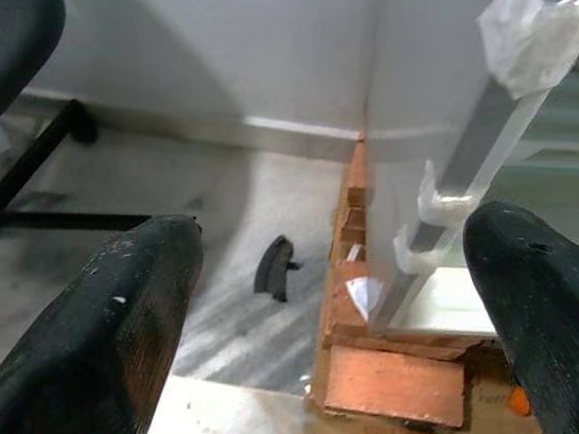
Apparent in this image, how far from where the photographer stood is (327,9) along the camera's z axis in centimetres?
66.1

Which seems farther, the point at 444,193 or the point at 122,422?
the point at 444,193

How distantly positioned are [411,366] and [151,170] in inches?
25.35

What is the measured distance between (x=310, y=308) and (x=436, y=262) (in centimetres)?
49.0

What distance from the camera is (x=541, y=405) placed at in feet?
0.234

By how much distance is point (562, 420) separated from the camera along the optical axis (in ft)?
0.216

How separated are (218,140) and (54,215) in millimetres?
349

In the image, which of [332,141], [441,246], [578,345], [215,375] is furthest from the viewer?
[332,141]

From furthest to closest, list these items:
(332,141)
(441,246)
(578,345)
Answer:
(332,141)
(441,246)
(578,345)

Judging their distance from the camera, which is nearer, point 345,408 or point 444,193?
point 444,193

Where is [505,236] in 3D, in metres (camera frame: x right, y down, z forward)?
(0.042, 0.004, 0.083)

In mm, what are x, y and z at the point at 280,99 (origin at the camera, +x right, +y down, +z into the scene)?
(-18, -227, 837)

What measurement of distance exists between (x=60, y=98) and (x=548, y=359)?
3.465 ft

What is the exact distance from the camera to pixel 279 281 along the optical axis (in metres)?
0.818

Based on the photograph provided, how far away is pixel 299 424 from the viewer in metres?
0.692

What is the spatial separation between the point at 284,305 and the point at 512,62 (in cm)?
68.0

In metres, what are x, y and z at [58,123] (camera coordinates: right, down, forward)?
(-0.475, -0.192, 0.911)

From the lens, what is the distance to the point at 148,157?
0.947 metres

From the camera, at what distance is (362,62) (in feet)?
2.410

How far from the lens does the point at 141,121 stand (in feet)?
3.100

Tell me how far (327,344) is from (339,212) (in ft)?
0.838

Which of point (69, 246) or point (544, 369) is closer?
point (544, 369)

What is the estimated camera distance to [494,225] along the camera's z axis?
0.087 m
